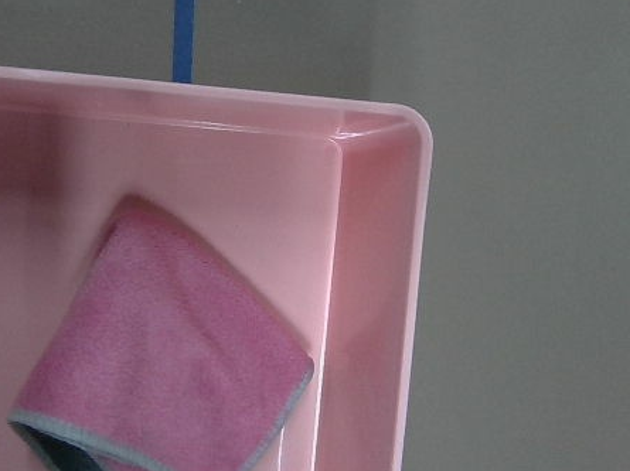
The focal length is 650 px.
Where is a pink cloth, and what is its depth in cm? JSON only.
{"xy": [169, 374], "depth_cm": 32.4}
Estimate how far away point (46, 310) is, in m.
0.34
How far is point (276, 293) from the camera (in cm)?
34.9
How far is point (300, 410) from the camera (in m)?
0.35
